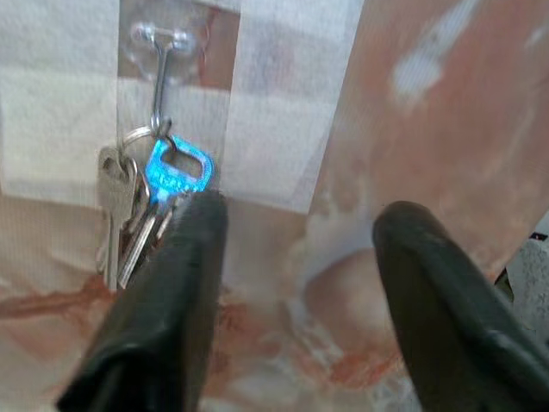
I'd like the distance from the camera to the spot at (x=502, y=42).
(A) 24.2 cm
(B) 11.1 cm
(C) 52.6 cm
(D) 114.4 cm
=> (B)
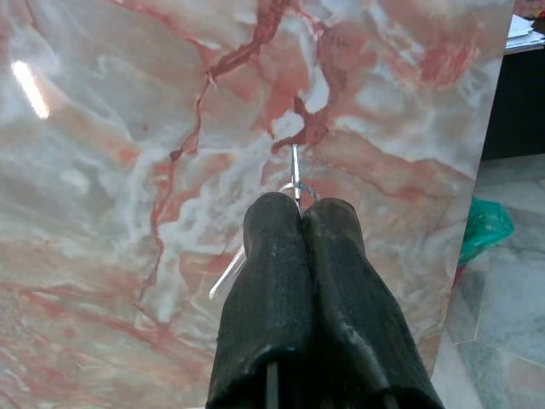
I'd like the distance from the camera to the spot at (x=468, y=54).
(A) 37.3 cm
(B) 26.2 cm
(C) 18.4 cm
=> (B)
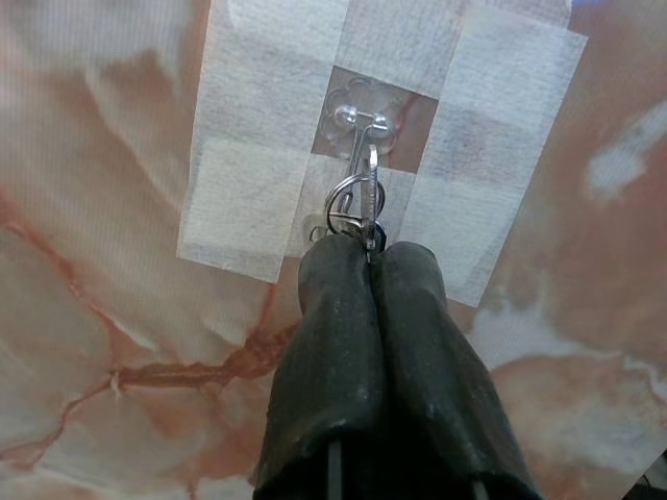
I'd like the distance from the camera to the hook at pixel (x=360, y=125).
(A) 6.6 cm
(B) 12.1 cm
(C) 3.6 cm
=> (B)
